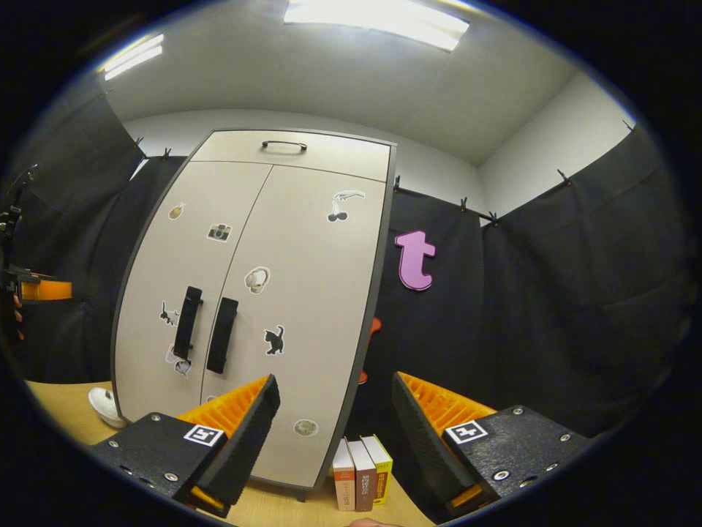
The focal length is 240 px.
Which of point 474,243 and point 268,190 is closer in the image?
point 268,190

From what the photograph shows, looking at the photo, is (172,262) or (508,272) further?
(508,272)

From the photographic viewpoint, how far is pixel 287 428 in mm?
304

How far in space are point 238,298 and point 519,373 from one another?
0.929m

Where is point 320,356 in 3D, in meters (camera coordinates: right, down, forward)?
(-0.048, 0.174, 0.359)

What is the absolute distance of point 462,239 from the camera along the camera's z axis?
1196mm

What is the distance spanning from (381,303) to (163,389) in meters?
0.864

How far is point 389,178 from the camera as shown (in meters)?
0.505

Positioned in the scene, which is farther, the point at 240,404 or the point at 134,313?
the point at 134,313

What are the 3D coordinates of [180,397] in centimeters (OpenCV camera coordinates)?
(-31.9, 29.1, 28.6)

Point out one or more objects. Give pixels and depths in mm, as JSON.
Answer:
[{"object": "handles", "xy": [223, 336], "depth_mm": 323}]

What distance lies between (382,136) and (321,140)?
1.975 metres

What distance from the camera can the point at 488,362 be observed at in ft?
2.459

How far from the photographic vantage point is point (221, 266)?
1.262 feet

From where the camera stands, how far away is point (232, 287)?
1.236 feet

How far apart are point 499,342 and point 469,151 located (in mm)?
2430

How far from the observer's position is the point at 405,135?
7.208ft

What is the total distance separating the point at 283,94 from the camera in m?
1.708
